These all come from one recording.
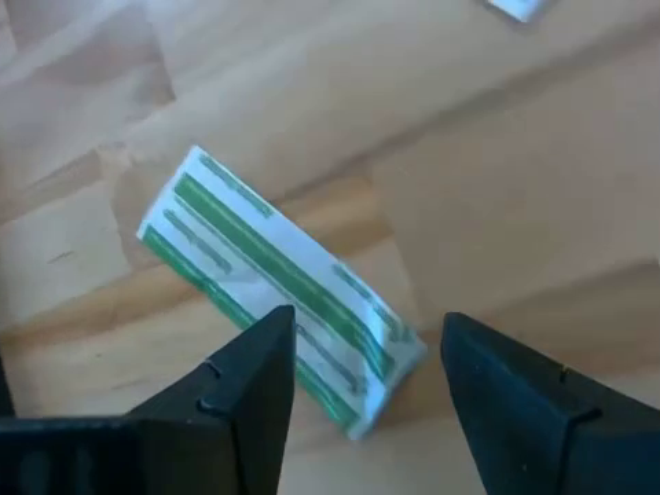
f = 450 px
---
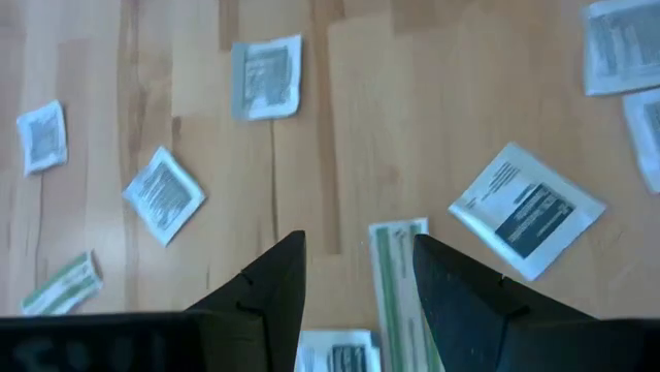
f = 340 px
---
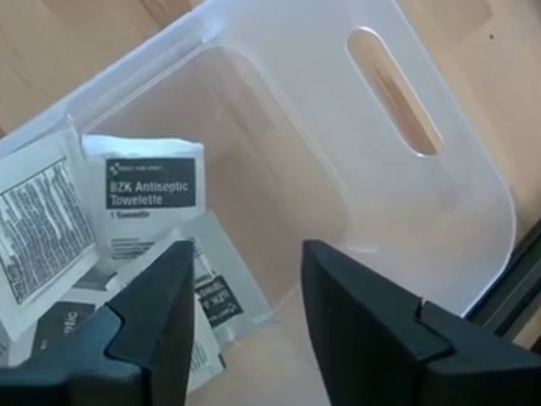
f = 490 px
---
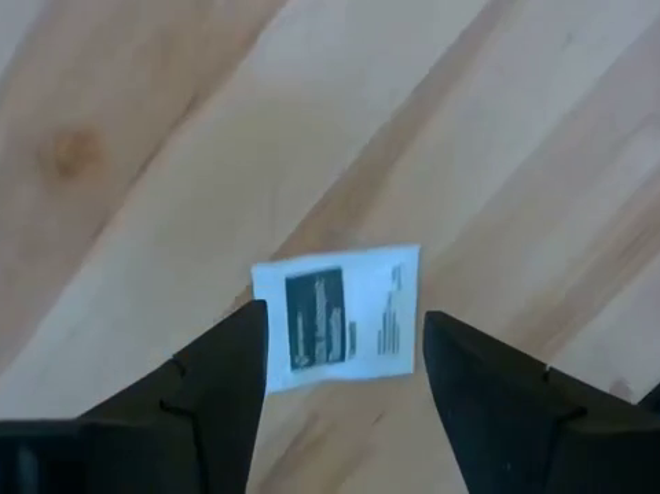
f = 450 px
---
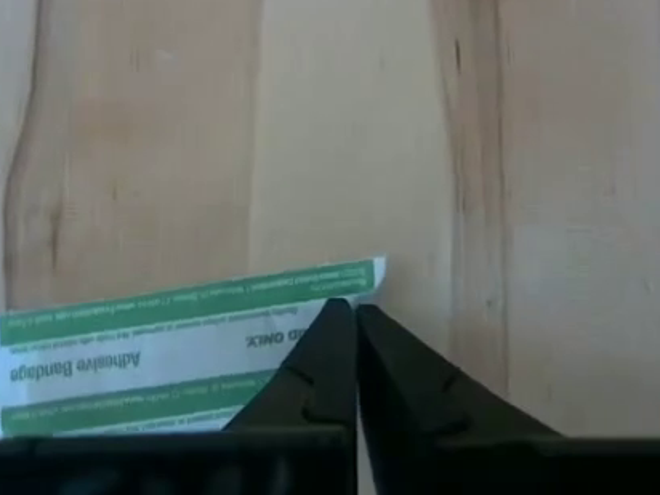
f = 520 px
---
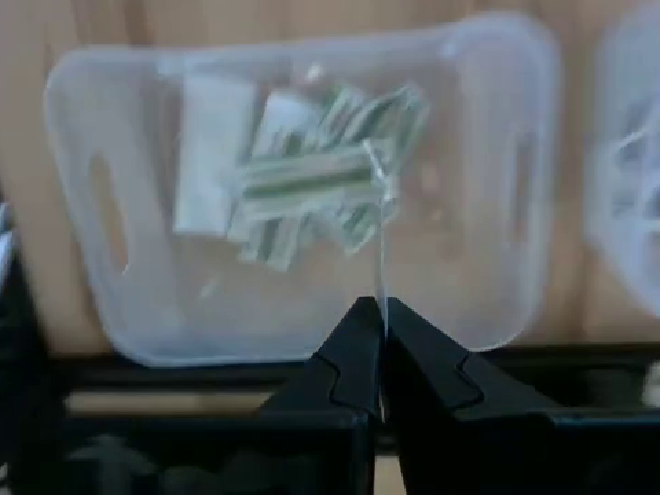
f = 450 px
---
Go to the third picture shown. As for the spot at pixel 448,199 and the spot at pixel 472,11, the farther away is the spot at pixel 472,11.
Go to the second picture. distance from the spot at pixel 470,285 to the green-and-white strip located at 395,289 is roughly 129 mm
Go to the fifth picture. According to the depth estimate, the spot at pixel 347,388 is 70 mm from the camera.
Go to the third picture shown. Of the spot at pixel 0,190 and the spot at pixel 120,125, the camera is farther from the spot at pixel 120,125.
